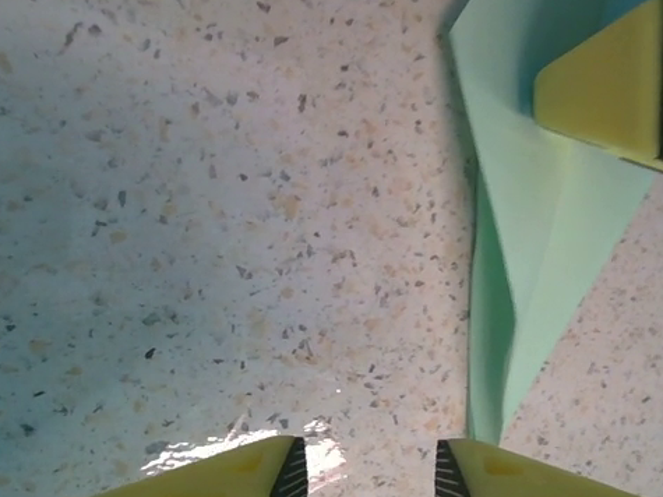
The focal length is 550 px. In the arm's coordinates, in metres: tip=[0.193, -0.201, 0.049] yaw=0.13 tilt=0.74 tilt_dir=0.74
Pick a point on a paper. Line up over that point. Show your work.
Paper: at (532, 222)
Spot straight below the gripper: (266, 398)
Gap right in the image ≈ 0.093 m
Gap up in the image ≈ 0.040 m
Image right, in the arm's axes = (cos(yaw), sin(yaw)) = (cos(0.13), sin(0.13)) = (0.992, 0.130)
Image up, in the arm's axes = (-sin(yaw), cos(yaw)) = (-0.130, 0.992)
Move = gap right * image right + gap up * image up = 0.093 * (0.992, 0.130) + 0.040 * (-0.130, 0.992) = (0.087, 0.052) m
New position = tip + move = (0.193, -0.201) + (0.087, 0.052) = (0.280, -0.149) m
Length of the move = sqrt(0.087^2 + 0.052^2) = 0.101 m
Lined up to begin with (within 0.02 m)? 0.101 >= 0.02, so no
